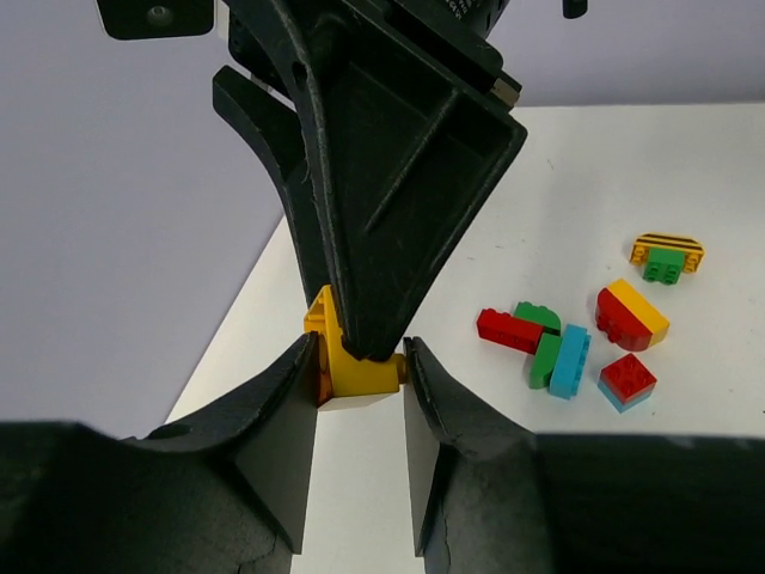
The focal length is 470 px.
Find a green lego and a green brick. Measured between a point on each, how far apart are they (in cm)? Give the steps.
Green lego: at (665, 263), depth ≈ 45.9 cm
Green brick: at (534, 313), depth ≈ 46.8 cm
Gap across the image ≈ 13.7 cm
Depth gap = 46.8 - 45.9 = 0.9 cm
Distance = √(gap across the image² + depth gap²) = √(13.7² + 0.9²) = 13.7 cm
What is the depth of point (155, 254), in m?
0.514
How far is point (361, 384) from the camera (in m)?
0.131
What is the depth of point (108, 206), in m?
0.457
